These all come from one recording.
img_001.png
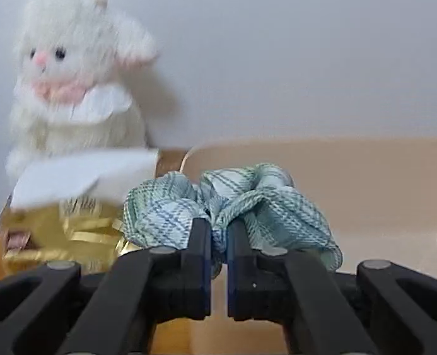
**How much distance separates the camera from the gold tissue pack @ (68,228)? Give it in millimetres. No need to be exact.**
376 millimeters

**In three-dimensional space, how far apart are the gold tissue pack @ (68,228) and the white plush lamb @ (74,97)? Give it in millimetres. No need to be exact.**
150 millimeters

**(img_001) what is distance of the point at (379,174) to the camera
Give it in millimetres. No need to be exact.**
434 millimeters

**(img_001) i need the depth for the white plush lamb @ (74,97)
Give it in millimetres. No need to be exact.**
456 millimeters

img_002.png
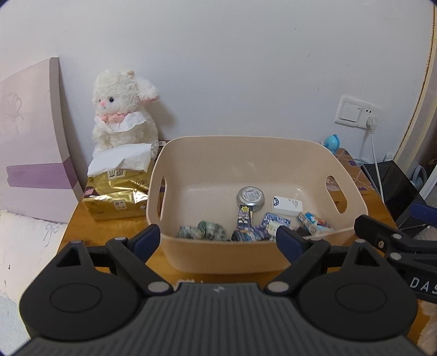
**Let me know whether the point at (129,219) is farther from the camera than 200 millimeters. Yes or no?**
yes

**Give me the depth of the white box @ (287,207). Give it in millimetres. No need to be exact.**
368 millimeters

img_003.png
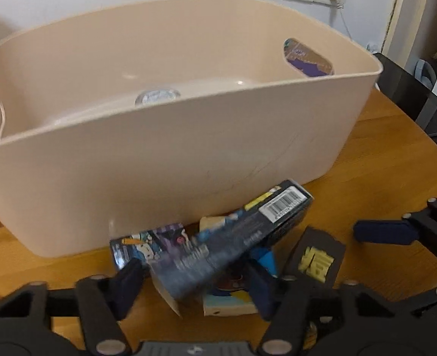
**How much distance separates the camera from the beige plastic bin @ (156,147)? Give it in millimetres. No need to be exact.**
124 millimeters

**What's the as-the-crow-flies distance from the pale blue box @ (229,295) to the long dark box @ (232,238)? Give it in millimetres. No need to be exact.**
37 millimeters

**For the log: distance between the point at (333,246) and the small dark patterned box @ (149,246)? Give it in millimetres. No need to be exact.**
120 millimeters

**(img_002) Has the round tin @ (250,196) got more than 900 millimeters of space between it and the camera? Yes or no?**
no

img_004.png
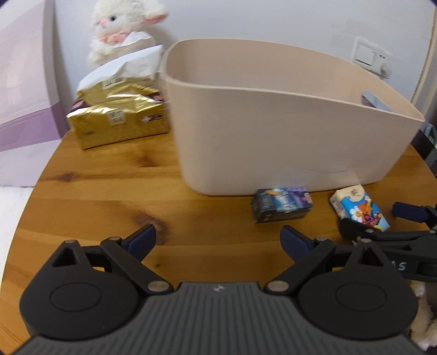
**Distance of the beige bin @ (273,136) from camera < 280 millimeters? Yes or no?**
yes

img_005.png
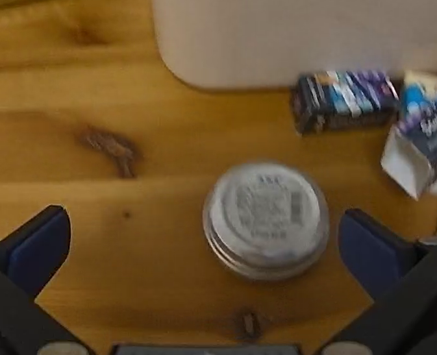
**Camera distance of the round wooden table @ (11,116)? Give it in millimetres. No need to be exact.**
252 millimeters

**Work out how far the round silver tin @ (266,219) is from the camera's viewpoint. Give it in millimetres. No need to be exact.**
201 millimeters

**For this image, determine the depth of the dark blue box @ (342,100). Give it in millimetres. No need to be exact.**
234 millimeters

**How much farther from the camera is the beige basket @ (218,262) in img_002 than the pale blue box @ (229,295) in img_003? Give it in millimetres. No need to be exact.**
81 millimeters

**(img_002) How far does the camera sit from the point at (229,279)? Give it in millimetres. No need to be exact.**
277 millimeters

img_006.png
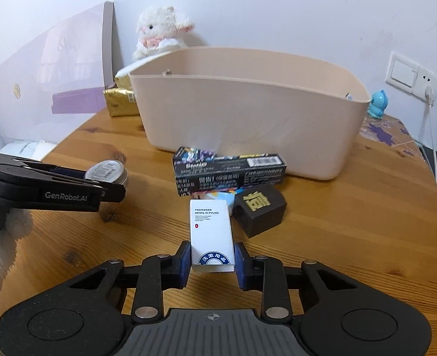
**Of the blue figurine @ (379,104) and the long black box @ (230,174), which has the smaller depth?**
the long black box

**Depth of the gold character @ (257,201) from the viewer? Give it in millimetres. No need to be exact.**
200 millimeters

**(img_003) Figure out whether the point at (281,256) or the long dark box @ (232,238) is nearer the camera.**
the long dark box @ (232,238)

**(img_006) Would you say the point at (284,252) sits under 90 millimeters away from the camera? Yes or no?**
no

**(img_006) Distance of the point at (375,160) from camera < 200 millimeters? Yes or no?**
no

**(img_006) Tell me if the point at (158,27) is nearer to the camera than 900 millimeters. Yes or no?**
yes

